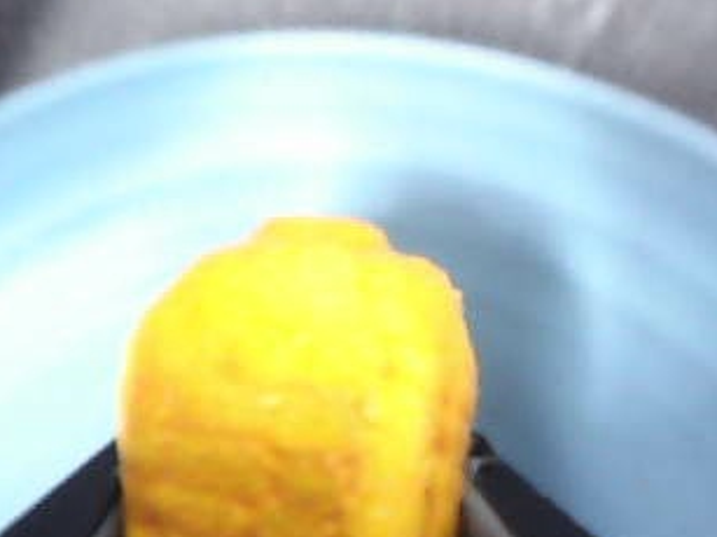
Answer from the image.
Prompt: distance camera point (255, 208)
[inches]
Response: 6.0 in

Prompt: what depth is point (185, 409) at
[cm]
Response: 10.2 cm

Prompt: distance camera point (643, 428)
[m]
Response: 0.137 m

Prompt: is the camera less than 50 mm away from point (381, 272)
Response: no

